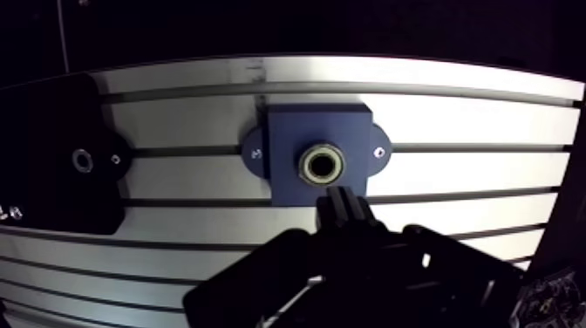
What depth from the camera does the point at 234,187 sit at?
28.3 centimetres

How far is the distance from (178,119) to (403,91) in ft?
0.60

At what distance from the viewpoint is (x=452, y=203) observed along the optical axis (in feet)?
0.95

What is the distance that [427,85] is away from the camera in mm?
249

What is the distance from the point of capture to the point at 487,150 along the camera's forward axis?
269mm

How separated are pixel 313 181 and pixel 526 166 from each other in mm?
225

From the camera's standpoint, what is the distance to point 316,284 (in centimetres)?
10.5

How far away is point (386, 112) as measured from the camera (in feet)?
0.83

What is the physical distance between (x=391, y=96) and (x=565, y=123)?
20.8cm

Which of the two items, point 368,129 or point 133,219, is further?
point 133,219

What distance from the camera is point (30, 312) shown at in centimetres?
39.0

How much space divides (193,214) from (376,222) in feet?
0.66

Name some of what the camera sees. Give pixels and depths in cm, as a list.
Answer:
- blue housing (318, 155): 23.4 cm

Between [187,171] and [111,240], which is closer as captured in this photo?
[187,171]

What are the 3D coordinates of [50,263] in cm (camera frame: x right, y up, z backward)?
(-29.0, -12.1, -33.5)

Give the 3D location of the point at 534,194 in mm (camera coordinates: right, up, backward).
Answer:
(278, -29, -287)

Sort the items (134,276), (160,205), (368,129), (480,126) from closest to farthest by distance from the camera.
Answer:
(368,129) < (480,126) < (160,205) < (134,276)

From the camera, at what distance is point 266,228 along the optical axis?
0.30 meters
